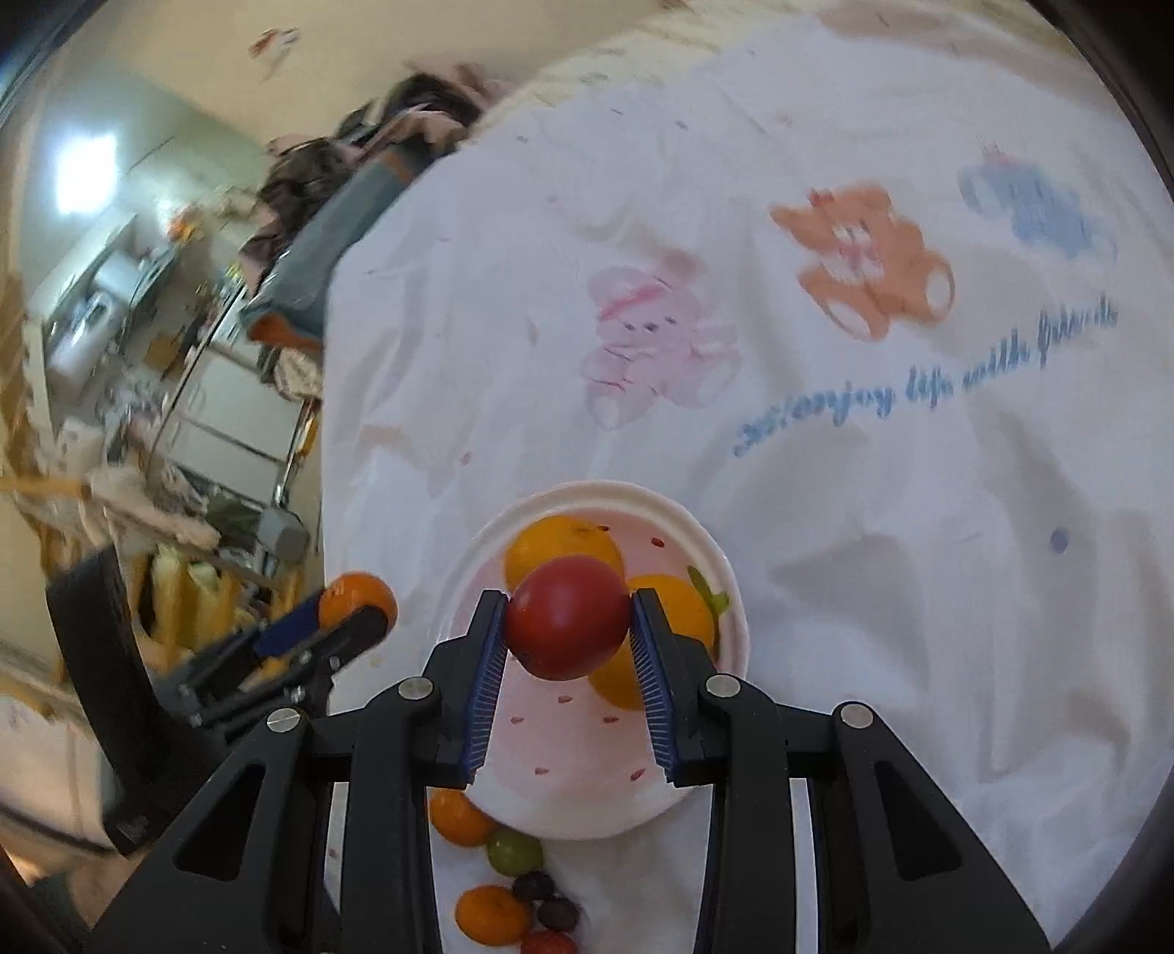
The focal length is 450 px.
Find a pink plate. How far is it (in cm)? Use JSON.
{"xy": [569, 766], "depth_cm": 21.1}
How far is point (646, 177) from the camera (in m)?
0.354
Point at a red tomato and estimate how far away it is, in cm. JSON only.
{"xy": [569, 614], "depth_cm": 11.2}
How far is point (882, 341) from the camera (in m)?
0.192
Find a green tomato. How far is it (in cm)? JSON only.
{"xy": [515, 853], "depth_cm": 18.7}
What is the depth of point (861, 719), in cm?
6.0
